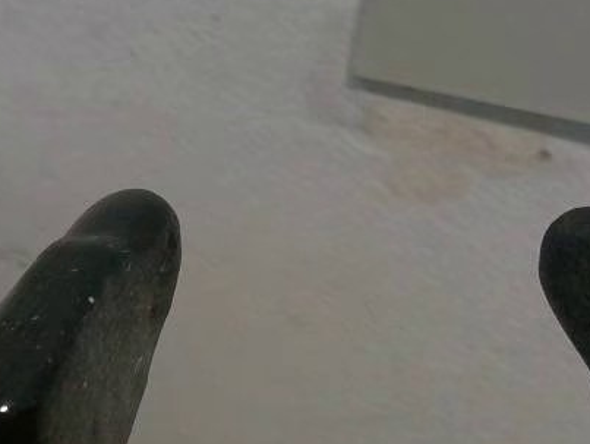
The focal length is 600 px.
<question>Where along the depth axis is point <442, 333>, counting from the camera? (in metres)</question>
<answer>Approximately 0.333 metres.</answer>
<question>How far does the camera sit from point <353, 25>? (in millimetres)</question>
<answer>Approximately 264 millimetres.</answer>
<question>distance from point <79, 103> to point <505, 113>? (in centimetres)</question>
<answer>Approximately 23.0 centimetres.</answer>
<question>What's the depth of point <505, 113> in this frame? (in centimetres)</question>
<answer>Approximately 26.1 centimetres.</answer>
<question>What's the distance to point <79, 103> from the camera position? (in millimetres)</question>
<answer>Approximately 339 millimetres.</answer>
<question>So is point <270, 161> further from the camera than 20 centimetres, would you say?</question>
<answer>Yes.</answer>
